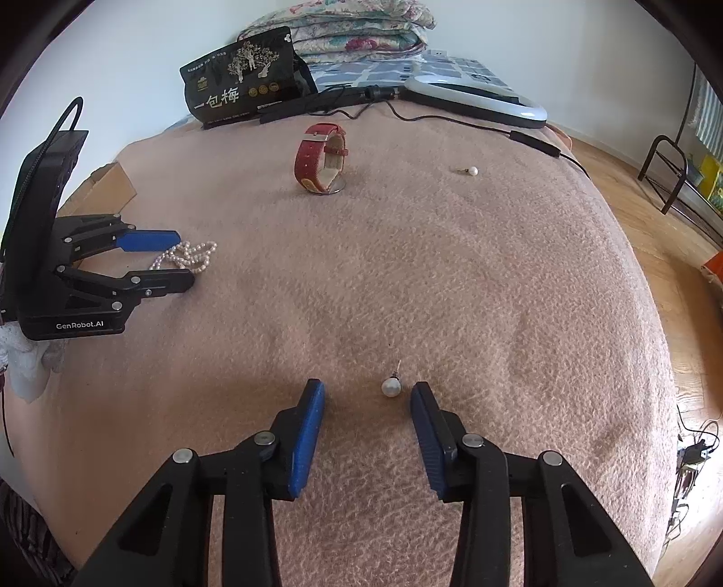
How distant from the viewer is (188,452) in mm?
62

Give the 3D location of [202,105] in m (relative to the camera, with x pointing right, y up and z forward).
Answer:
(-0.288, 0.372, 0.330)

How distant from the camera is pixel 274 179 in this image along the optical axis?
22.7 cm

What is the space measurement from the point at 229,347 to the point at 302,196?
0.13 m

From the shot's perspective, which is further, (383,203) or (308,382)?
(383,203)

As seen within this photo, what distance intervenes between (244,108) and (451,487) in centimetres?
52.6

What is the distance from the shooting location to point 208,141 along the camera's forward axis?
33.1 centimetres

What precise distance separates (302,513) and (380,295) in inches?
4.65

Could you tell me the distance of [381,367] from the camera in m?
0.13

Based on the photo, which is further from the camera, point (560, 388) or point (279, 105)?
point (279, 105)

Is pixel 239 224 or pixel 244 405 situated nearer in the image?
pixel 244 405

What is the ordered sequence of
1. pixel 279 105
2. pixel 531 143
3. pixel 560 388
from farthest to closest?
pixel 279 105
pixel 531 143
pixel 560 388

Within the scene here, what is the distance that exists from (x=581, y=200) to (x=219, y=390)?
33.5cm

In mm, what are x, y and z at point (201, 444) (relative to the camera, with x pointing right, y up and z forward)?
(-84, -68, 115)

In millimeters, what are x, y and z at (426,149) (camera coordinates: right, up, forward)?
(63, 165, 239)

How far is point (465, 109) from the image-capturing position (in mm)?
290

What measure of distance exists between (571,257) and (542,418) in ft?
0.40

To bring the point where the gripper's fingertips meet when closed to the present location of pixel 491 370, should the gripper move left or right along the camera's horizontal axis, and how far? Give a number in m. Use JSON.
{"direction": "right", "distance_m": 0.062}

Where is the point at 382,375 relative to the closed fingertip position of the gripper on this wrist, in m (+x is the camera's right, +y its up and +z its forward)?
(0.008, 0.007, 0.001)

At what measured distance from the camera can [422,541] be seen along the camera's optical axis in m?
0.09

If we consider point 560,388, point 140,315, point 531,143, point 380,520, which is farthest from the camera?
point 531,143

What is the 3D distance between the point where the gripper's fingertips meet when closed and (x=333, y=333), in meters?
0.03

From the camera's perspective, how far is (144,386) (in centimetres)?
13.2

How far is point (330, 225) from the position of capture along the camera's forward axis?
7.21 inches

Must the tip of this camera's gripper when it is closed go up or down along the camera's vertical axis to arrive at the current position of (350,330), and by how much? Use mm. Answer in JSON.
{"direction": "up", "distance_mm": 28}

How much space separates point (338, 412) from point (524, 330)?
4.22 inches

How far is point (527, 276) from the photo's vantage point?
0.15 m
